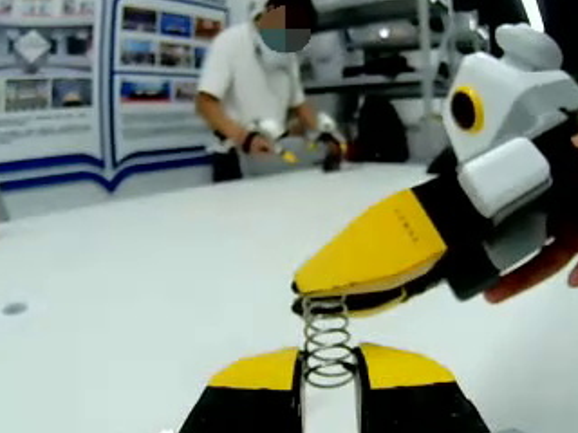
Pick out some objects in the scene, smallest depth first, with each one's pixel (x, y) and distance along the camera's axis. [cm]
1. plastic storage bin: [326, 53], 286.0 cm
2. plastic storage bin: [374, 35], 376.9 cm

